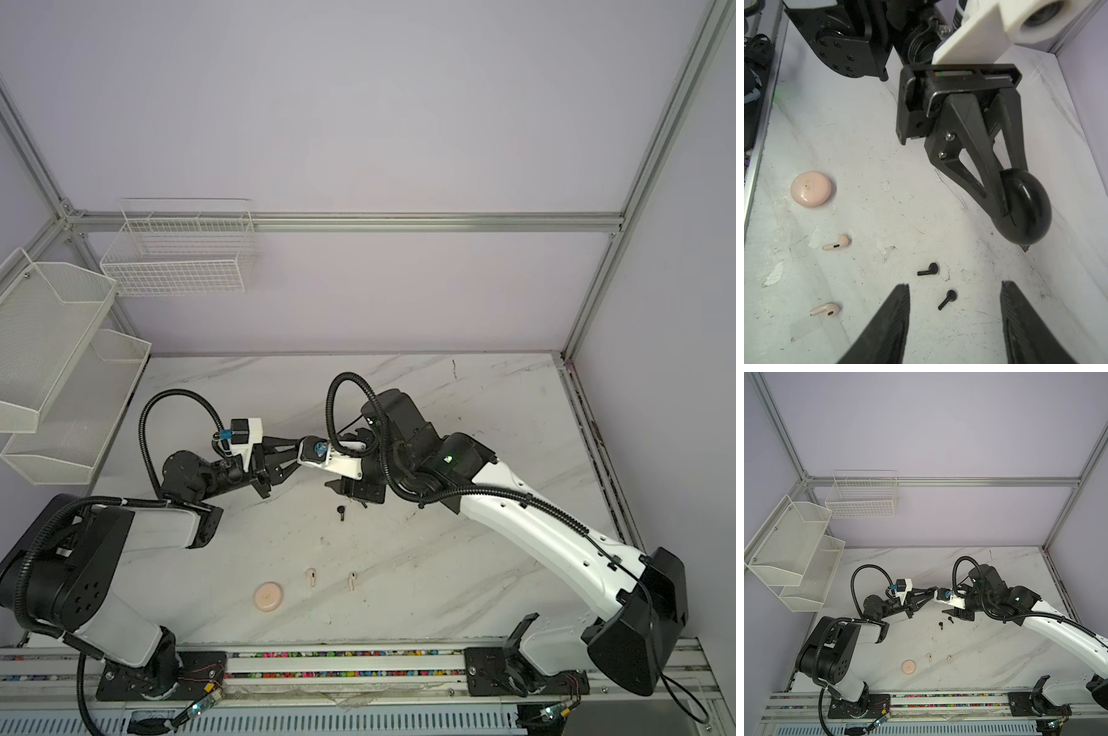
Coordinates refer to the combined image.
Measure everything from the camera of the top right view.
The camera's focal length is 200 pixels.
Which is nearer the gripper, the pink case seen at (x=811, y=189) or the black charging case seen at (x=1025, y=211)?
The black charging case — that one's closer.
